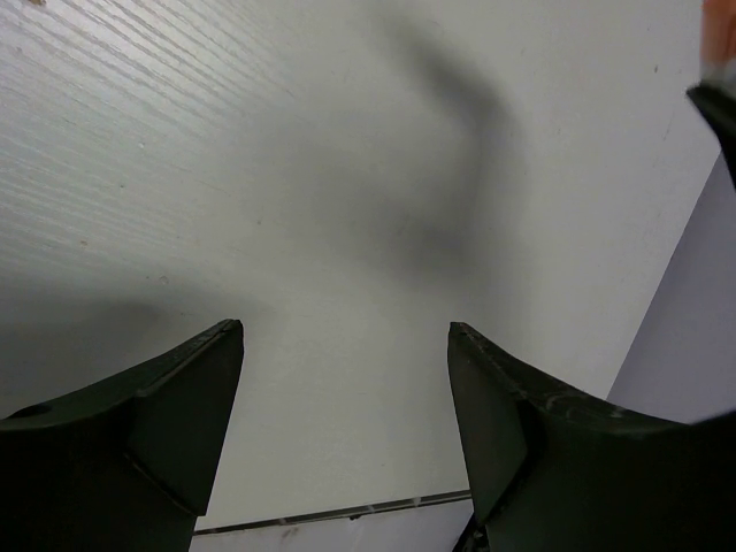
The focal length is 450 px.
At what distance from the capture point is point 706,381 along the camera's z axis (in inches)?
27.84

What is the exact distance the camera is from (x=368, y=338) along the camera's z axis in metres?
0.292

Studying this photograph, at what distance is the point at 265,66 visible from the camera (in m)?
0.191

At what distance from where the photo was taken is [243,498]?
26.5 centimetres

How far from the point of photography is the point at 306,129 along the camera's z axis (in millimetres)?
214

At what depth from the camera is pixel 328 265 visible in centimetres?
25.0

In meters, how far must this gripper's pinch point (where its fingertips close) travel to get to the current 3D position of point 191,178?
0.094

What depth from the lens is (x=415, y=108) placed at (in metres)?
0.255

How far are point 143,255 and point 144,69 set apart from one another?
0.070 metres

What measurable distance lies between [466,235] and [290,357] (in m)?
0.157

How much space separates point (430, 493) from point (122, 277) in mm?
358

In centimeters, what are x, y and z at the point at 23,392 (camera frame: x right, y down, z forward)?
(-12.8, 4.3, 17.0)

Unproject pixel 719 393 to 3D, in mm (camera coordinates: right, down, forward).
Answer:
(560, 177, 695)

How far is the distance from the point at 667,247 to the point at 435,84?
627mm

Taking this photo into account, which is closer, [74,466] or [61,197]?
[74,466]

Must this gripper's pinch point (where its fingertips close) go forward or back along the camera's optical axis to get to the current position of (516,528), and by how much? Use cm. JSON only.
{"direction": "back", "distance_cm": 6.7}

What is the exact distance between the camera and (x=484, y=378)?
0.102 m

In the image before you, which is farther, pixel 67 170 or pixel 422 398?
pixel 422 398

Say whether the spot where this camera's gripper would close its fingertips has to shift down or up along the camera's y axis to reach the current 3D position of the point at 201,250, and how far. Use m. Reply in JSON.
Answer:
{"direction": "up", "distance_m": 0.030}

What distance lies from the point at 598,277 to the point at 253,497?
46.1 centimetres

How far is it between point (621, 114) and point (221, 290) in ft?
1.389

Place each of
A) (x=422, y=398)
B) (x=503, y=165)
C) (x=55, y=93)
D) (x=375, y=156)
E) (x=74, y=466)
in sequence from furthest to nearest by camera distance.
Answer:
1. (x=422, y=398)
2. (x=503, y=165)
3. (x=375, y=156)
4. (x=55, y=93)
5. (x=74, y=466)

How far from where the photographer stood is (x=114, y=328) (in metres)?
0.185

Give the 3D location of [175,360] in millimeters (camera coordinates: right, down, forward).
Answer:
(-43, 19, 105)

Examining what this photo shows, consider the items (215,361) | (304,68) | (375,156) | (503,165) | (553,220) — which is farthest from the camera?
(553,220)

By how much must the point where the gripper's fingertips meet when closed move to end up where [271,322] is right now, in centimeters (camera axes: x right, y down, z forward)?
(-4.0, 0.5, 8.8)

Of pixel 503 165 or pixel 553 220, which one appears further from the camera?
pixel 553 220
